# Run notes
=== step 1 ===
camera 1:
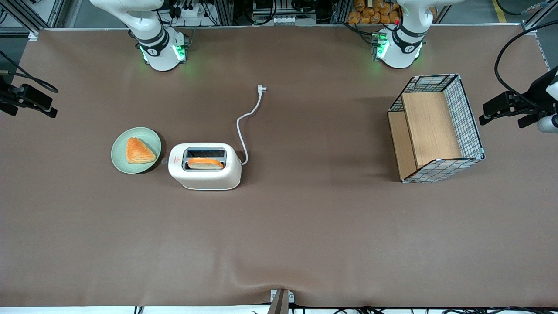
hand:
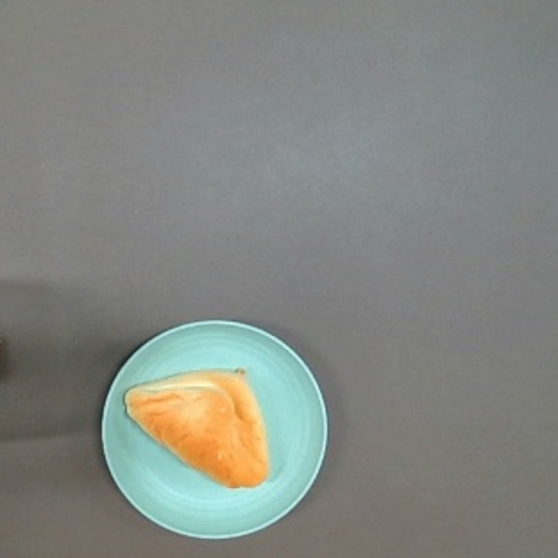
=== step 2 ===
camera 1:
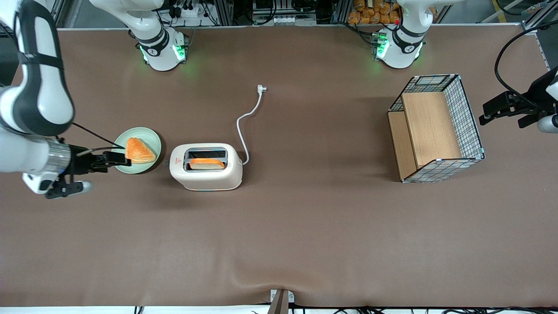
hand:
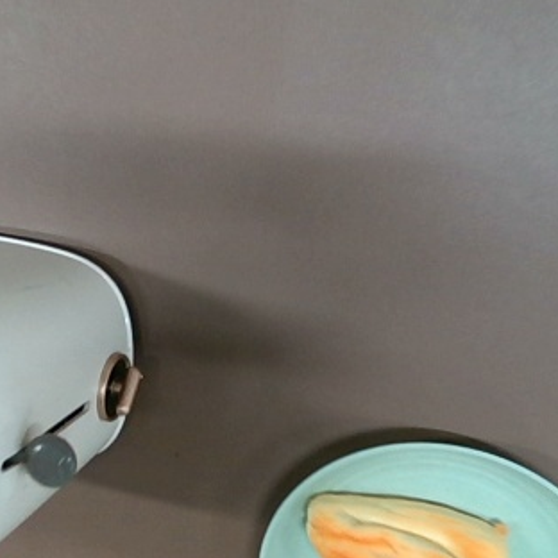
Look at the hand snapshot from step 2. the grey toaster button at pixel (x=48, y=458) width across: 2.2 centimeters.
